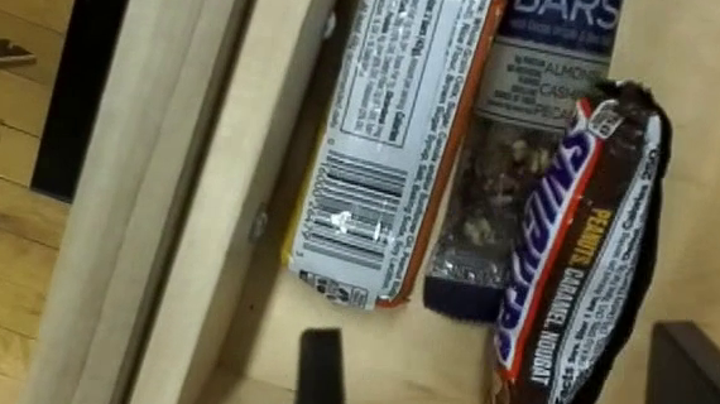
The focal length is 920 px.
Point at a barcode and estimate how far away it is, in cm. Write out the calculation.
Location: (358, 190)
Endpoints: (340, 259), (367, 161)
Size in the image = sqrt((367 - 340)^2 + (259 - 161)^2) = 102 px
Physical size: about 3.1 cm
Depth = focal length * physical size / size in the image = 920 * 3.1 / 102 = 28.0 cm
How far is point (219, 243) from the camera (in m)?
0.212
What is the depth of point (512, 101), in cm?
26.9
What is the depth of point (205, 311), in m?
0.218
